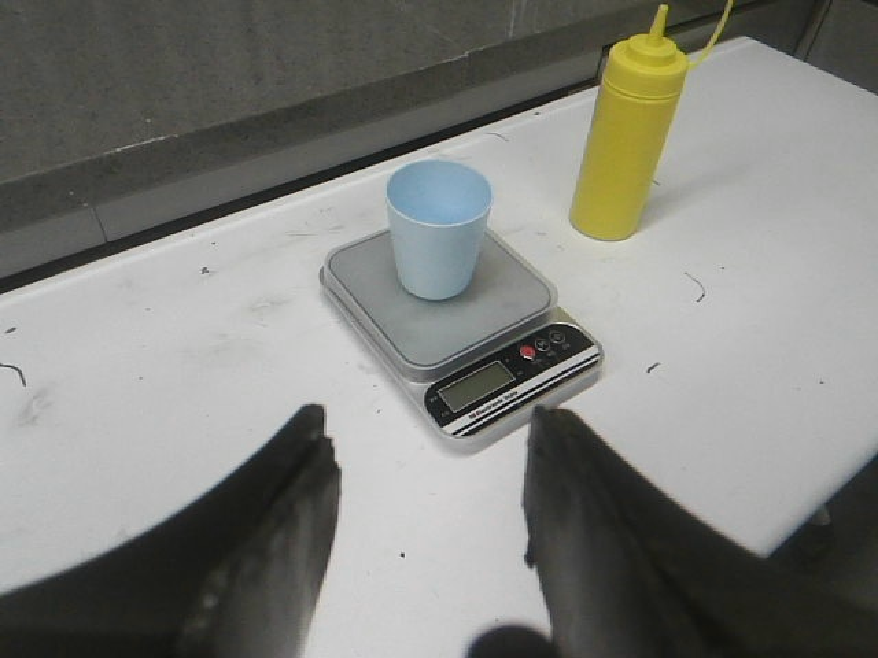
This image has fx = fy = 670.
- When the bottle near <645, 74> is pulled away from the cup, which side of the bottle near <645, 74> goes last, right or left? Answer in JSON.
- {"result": "left"}
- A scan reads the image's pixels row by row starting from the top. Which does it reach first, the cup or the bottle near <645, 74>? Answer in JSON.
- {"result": "the bottle"}
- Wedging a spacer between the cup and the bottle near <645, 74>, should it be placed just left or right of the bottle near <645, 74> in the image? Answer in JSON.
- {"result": "left"}
